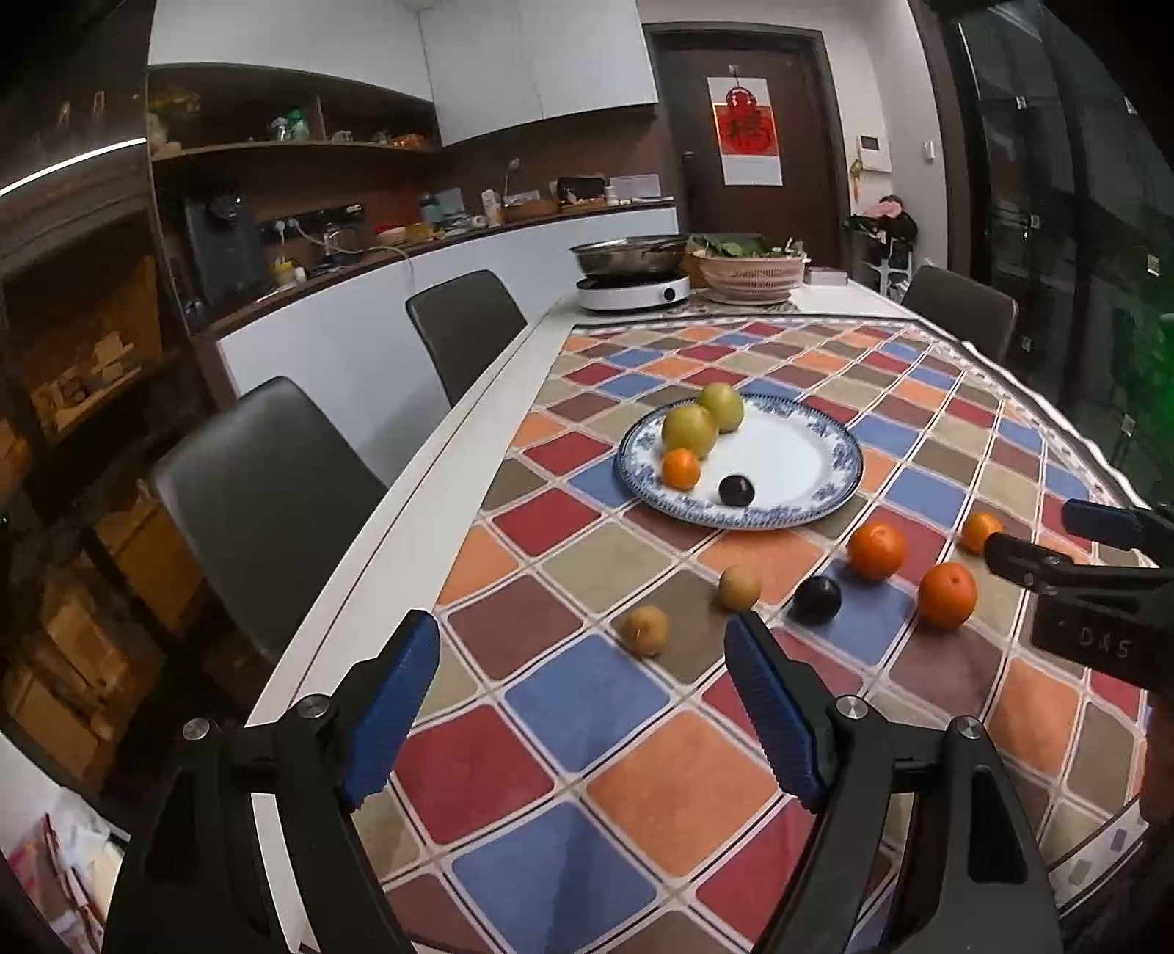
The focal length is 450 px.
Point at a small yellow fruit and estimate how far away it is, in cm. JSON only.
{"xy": [642, 627], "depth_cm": 23.2}
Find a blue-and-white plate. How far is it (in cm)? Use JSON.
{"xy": [800, 459], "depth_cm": 36.1}
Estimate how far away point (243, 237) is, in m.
0.885
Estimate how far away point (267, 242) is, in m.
1.029
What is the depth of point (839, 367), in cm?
51.9
